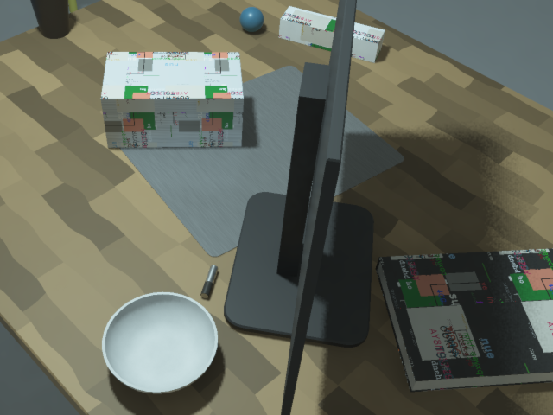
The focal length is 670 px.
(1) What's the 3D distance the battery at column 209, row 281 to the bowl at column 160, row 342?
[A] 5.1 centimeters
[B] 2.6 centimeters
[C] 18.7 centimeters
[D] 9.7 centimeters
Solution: D
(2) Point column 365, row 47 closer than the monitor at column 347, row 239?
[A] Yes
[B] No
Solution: B
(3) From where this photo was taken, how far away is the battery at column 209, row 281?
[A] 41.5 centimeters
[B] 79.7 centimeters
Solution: B
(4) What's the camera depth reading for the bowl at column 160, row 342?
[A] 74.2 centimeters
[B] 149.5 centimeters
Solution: A
